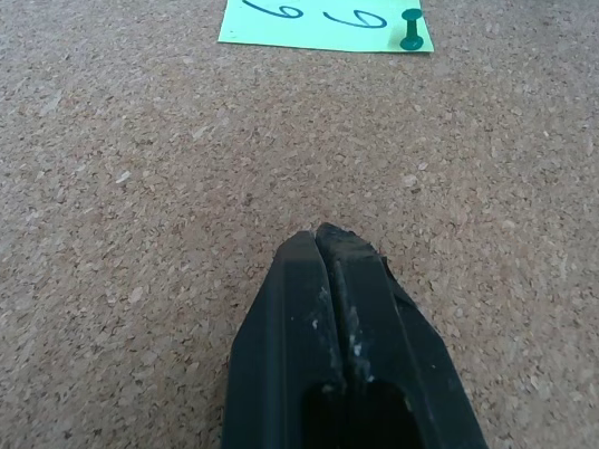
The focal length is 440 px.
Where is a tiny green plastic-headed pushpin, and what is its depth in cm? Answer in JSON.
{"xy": [411, 30], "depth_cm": 15.4}
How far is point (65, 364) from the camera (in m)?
0.091
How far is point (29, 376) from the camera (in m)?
0.090
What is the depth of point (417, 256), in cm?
10.7
